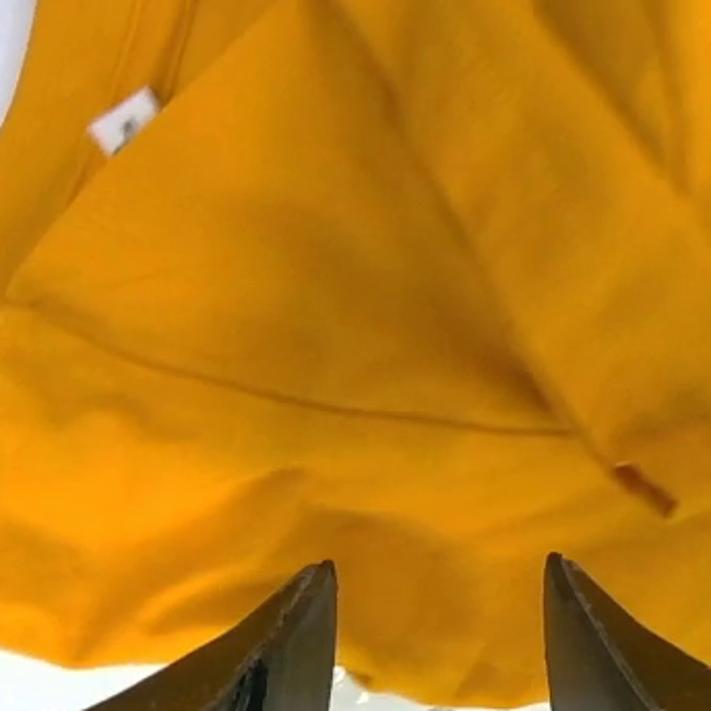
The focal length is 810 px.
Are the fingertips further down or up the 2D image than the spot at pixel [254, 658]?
Up

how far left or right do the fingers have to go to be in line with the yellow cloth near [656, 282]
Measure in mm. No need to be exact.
Right 48mm

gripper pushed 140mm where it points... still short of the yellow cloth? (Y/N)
N

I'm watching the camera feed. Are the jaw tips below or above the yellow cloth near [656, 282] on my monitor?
Below

